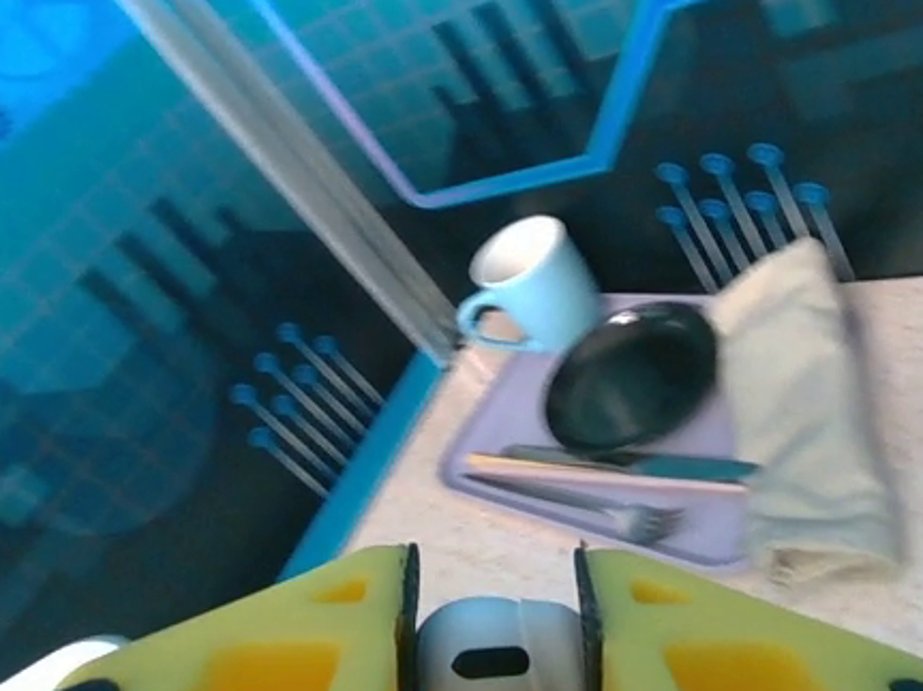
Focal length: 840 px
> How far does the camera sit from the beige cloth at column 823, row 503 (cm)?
46.8 centimeters
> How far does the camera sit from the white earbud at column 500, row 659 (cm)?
8.6 centimeters
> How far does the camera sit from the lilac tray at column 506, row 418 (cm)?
71.5 centimeters
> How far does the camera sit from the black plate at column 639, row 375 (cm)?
65.4 centimeters
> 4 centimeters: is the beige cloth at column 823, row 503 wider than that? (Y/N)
Y
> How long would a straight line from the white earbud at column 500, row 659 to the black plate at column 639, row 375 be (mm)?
582 millimeters
